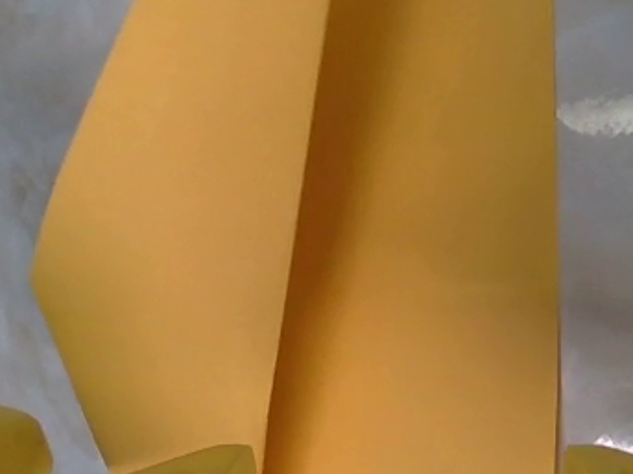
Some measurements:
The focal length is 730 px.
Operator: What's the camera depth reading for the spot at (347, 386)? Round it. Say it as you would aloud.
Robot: Thirteen centimetres.
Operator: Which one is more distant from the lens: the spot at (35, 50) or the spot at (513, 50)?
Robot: The spot at (35, 50).
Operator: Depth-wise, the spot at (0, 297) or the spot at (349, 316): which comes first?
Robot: The spot at (349, 316).
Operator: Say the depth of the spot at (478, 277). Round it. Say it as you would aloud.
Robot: Eleven centimetres.
